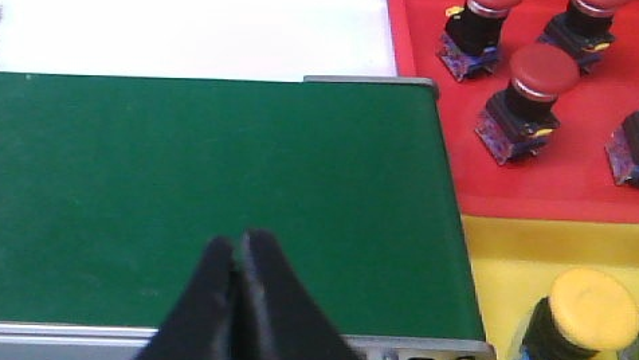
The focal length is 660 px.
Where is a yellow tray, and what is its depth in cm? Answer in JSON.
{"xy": [517, 254], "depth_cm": 39.1}
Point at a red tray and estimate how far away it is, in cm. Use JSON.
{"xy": [563, 184], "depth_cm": 42.6}
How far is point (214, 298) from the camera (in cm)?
9.1
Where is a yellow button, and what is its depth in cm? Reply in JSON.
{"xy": [595, 312], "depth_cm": 29.5}
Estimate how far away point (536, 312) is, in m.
0.342
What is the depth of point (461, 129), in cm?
45.4
